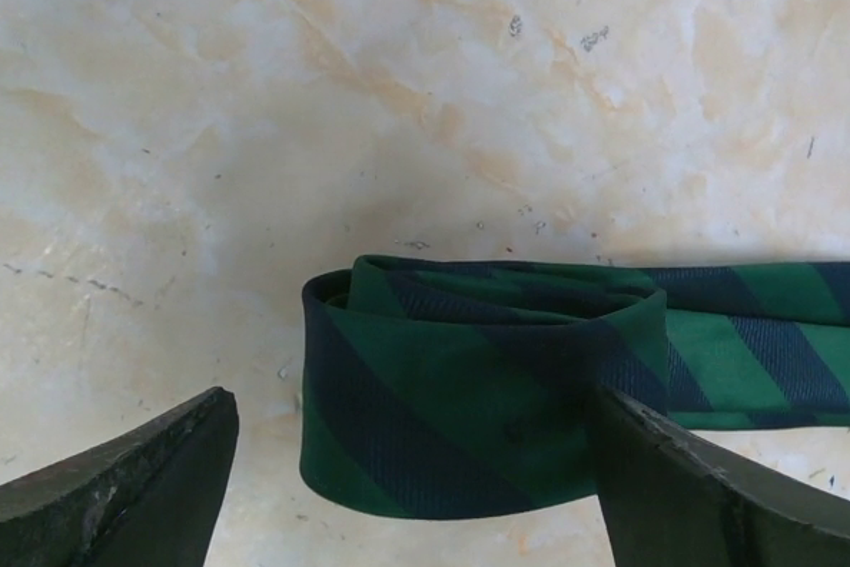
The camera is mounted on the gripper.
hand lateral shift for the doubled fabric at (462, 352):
Right by 1.2 centimeters
